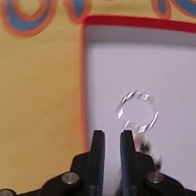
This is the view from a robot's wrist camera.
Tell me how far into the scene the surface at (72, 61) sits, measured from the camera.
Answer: 22.4 centimeters
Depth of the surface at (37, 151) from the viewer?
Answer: 17.5 centimeters
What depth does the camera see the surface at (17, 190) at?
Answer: 15.7 centimeters
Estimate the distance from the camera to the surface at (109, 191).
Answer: 16.6 centimeters
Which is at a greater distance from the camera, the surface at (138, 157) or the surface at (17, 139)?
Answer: the surface at (17, 139)
